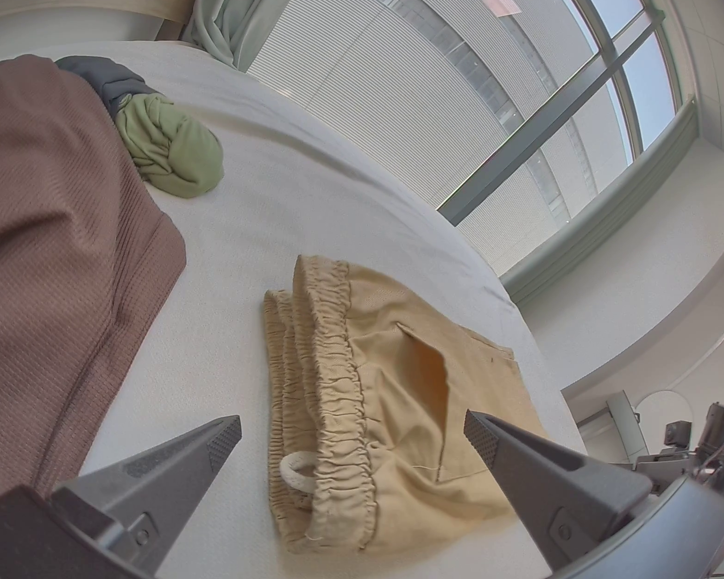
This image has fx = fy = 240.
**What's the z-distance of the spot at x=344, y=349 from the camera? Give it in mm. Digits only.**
123

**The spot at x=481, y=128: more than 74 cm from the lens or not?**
Yes

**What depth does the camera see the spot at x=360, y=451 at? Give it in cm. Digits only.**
9.0

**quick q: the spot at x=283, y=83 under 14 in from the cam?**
No

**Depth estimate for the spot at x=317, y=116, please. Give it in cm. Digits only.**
94.7

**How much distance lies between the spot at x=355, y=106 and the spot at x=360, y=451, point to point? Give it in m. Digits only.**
1.254

